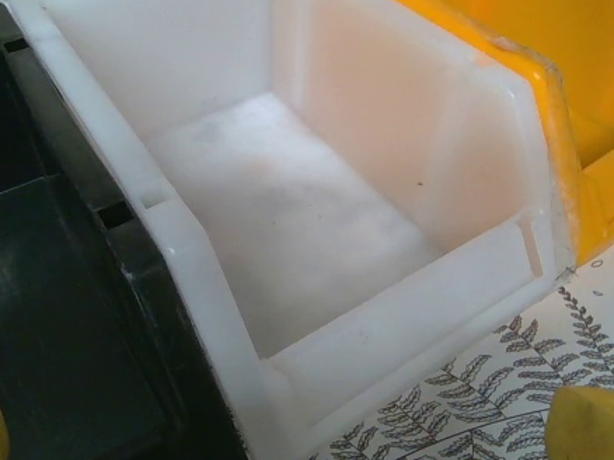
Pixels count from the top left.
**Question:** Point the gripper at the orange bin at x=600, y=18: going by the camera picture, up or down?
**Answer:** up

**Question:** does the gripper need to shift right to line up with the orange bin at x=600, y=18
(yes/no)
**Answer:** yes

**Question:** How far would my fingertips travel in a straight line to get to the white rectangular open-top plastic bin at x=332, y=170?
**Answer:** 0.170 metres

